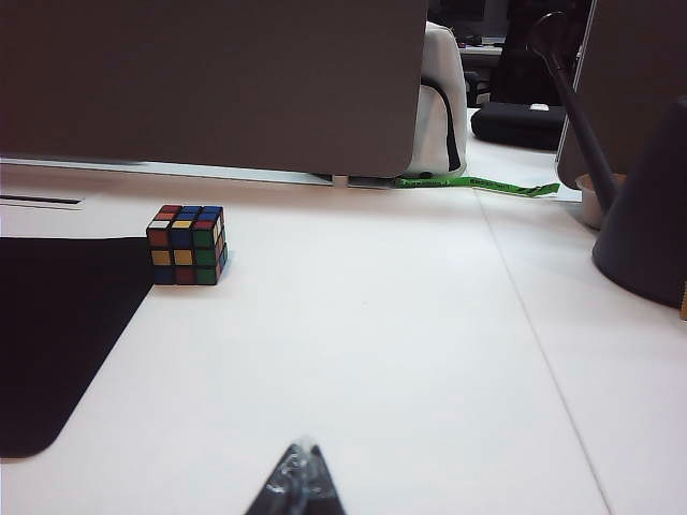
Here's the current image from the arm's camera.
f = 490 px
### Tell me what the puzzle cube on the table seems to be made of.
The puzzle cube seems to be made of plastic.

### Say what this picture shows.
The picture shows a white desk with a colorful puzzle cube, a black mat, a green strap and some dark equipment around it.

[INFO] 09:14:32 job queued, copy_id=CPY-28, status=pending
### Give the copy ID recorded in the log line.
CPY-28

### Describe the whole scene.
A white desk holds a scrambled puzzle cube beside a black mat on the left, with a large dark panel standing behind them. A green strap and a white object with a black band sit further back, and a dark, tapered object stands on the right. The dark tip of a gripper pokes in at the bottom edge.

### The bare tabletop located at (429,354) is how far from the spot at (50,195)?
54.7 centimeters

